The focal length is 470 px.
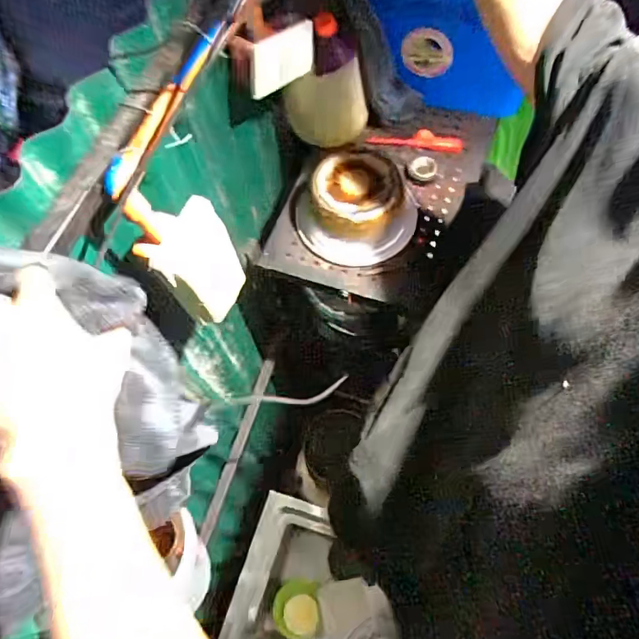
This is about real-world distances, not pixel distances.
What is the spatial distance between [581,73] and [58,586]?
19.59 inches

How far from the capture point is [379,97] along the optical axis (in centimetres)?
85.0

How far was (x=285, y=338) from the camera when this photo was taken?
1069 mm

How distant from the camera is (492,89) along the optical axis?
85.7 cm

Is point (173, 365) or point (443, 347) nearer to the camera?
point (173, 365)

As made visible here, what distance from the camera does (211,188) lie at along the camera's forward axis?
0.814 meters

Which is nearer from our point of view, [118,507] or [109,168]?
[118,507]

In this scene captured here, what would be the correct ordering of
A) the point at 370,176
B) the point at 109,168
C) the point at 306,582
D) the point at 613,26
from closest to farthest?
the point at 613,26
the point at 109,168
the point at 370,176
the point at 306,582

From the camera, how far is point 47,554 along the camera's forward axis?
24.8 cm

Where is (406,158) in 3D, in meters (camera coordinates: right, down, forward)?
(0.161, -0.296, 0.862)

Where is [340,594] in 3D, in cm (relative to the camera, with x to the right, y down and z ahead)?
(6.3, 81.4, 137.9)

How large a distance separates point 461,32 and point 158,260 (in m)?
0.625

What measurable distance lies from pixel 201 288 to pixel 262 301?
420mm

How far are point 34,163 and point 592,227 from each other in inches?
18.37

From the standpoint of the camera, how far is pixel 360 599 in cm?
138.3

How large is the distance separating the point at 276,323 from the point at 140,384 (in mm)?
668

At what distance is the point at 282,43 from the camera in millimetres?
655

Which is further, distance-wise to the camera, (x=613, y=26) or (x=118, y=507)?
(x=613, y=26)

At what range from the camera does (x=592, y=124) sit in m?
0.351

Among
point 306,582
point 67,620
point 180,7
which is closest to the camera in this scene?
point 67,620

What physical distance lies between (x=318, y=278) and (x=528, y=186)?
422 millimetres

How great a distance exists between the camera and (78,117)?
0.484 m

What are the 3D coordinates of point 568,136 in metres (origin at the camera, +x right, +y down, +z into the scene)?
(0.200, -0.147, 0.370)
